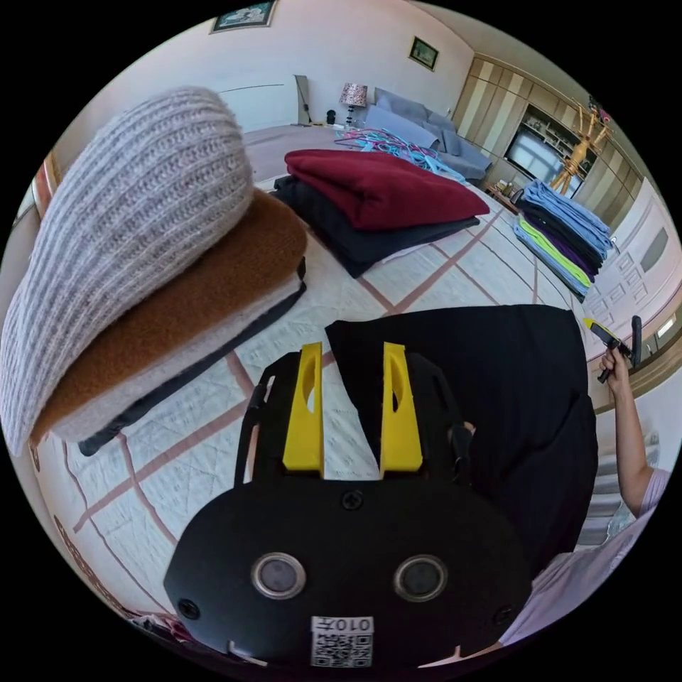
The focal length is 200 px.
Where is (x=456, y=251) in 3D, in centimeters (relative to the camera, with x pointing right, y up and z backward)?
(25.8, 21.8, -37.9)

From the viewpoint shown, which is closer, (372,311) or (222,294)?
(222,294)

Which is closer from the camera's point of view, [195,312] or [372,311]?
[195,312]

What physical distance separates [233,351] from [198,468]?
145 millimetres

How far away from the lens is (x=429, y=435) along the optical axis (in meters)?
0.069

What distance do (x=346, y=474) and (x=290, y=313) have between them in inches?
8.06

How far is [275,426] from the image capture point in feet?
0.242

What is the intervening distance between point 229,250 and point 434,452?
0.612 feet

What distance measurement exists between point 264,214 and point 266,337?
0.141 m

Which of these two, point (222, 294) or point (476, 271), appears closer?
point (222, 294)

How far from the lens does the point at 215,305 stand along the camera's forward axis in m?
0.144

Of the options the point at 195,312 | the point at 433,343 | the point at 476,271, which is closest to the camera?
the point at 195,312

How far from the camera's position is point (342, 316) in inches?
10.38

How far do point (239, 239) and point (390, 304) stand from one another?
0.215 metres

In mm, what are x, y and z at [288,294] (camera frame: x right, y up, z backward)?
(-65, 64, -228)

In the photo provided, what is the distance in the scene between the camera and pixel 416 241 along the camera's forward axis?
298 millimetres

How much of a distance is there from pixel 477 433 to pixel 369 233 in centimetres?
32.0

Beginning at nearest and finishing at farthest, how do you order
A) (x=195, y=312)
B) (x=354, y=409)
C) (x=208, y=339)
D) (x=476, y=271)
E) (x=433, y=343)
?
(x=195, y=312) → (x=208, y=339) → (x=354, y=409) → (x=433, y=343) → (x=476, y=271)

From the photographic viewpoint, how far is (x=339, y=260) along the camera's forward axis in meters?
0.306

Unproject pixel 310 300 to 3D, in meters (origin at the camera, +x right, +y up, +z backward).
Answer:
(-0.044, 0.064, -0.267)

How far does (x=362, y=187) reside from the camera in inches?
8.52

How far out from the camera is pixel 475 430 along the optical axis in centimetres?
21.6

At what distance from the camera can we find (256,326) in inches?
8.83
